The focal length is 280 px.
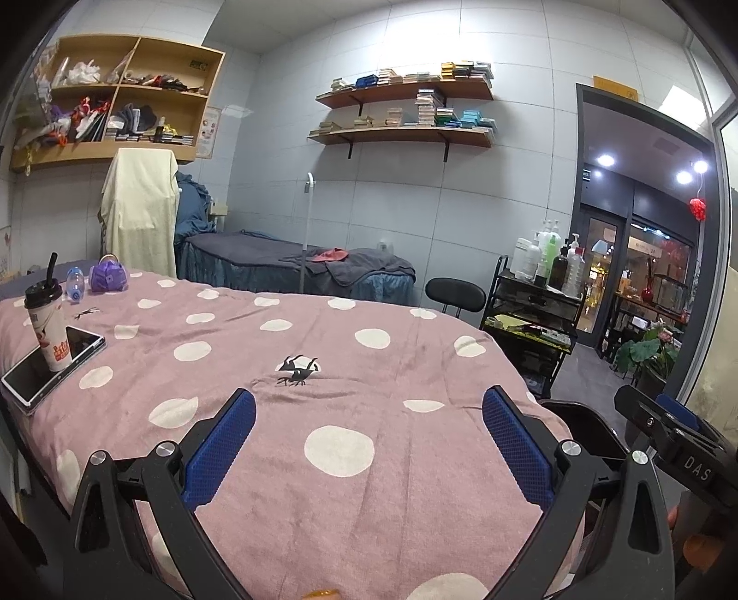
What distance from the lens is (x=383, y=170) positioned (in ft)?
5.342

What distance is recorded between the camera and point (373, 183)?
1.685m

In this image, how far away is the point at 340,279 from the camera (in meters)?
1.069

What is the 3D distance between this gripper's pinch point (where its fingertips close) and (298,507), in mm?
144

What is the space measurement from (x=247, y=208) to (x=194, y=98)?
51.55 inches

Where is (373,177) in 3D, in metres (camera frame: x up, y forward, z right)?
(0.845, 1.680, 0.021)

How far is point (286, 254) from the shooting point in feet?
4.387

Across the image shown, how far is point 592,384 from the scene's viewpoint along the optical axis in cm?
225.9

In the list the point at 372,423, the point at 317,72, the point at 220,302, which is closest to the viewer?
the point at 372,423

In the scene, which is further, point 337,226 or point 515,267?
point 337,226

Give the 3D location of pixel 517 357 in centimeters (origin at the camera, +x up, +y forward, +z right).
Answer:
(-17.7, 94.8, 55.1)

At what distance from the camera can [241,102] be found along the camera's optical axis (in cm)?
233.6

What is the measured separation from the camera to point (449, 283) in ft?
4.416

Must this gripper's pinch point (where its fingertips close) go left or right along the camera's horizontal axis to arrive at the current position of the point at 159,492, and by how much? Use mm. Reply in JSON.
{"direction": "left", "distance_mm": 54}

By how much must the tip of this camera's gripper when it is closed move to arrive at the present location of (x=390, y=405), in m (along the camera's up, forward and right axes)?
(-0.090, 0.229, 0.027)

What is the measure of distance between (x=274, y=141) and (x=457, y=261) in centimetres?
197.6

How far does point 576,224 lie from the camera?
1.085 m

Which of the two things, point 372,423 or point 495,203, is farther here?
point 495,203

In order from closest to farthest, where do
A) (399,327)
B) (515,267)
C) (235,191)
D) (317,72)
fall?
(399,327) < (515,267) < (317,72) < (235,191)

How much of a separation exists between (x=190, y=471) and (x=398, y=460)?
8.60 inches

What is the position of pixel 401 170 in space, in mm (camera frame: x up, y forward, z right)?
(846, 1564, 193)

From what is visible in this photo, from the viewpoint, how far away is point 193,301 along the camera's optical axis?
2.133 feet

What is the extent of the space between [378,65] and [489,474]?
2.280 m

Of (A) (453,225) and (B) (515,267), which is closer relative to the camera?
(B) (515,267)

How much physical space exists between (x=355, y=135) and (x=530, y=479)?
1.899 meters

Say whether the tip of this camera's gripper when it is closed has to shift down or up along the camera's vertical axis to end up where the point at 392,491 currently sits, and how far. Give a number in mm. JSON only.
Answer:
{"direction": "down", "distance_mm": 117}

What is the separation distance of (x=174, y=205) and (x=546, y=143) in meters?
2.061
